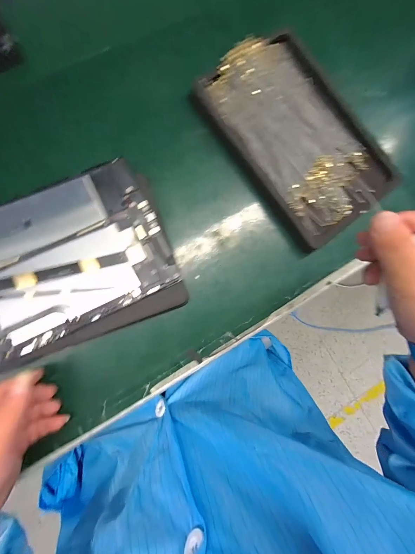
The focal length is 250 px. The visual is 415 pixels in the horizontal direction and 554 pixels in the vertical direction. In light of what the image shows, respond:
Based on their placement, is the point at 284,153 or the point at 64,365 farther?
the point at 284,153

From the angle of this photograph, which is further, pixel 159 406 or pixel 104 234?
pixel 159 406

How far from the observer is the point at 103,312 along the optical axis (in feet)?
0.87

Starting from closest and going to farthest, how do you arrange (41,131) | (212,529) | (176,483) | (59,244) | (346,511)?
1. (346,511)
2. (212,529)
3. (176,483)
4. (59,244)
5. (41,131)

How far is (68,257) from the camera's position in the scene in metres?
0.26

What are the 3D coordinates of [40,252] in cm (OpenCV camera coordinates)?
(-17.3, -2.6, 26.1)

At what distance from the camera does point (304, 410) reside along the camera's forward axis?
34.4cm

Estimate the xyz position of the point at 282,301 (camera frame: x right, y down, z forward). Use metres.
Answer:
(0.092, 0.030, 0.310)

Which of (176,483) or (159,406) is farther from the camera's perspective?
(159,406)

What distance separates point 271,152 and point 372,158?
13.8cm

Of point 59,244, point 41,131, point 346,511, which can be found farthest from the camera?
point 41,131

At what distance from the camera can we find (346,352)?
3.674 ft

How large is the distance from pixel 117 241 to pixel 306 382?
109.8cm

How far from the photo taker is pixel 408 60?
0.37 metres

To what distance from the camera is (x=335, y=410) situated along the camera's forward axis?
42.15 inches

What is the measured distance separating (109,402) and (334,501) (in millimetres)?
225

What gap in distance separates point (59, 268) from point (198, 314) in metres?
0.16

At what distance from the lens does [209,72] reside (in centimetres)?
30.0

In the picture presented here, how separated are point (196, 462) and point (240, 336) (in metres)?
0.13

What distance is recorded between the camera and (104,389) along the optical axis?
0.925 ft

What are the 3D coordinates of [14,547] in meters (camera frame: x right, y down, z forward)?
(-0.167, 0.234, 0.218)

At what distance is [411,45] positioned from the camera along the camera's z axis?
36.9 cm

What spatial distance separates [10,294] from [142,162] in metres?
0.20
